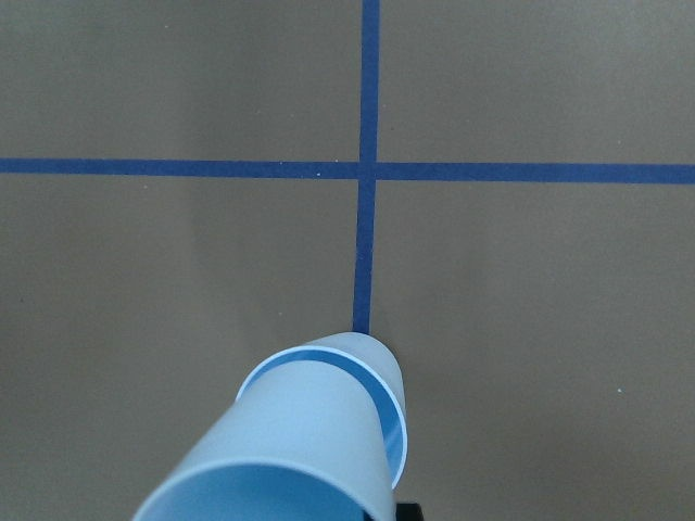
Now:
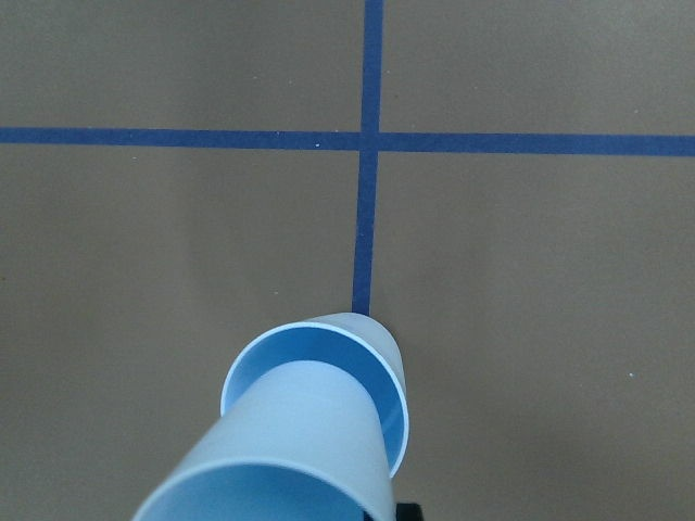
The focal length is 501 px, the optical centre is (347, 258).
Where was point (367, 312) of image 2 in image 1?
[367, 330]
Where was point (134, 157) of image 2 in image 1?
[144, 186]
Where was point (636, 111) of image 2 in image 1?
[620, 141]
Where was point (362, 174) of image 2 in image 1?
[361, 201]
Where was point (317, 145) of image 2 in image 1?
[318, 175]
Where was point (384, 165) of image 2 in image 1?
[382, 193]
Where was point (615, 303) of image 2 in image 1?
[602, 322]
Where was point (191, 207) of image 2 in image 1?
[199, 233]
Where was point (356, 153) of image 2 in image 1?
[356, 182]
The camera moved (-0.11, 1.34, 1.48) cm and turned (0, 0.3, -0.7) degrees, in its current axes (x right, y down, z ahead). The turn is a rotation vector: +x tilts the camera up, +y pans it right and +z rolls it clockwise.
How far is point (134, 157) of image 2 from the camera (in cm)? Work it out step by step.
Same point in image 1: (144, 186)
Lens distortion: small
Corrected for the turn = (144, 186) rotated by (0, -0.3, 0.7) degrees = (142, 183)
Shift in y = 183 - 157 = 26 px
Pixels from centre = 183 - 258 = -75 px
Depth = (focal length * move down - pixels from centre * move ahead) / shift = (501 * 1.34 - (-75) * 1.48) / 26 = (671.34 - (-111)) / 26 = 782.34 / 26 = 30.1 cm
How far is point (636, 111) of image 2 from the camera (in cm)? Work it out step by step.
Same point in image 1: (620, 141)
Lens distortion: small
Corrected for the turn = (620, 141) rotated by (0, -0.3, 0.7) degrees = (618, 145)
Shift in y = 145 - 111 = 34 px
Pixels from centre = 145 - 258 = -113 px
Depth = (focal length * move down - pixels from centre * move ahead) / shift = (501 * 1.34 - (-113) * 1.48) / 34 = (671.34 - (-167.24)) / 34 = 838.58 / 34 = 24.7 cm
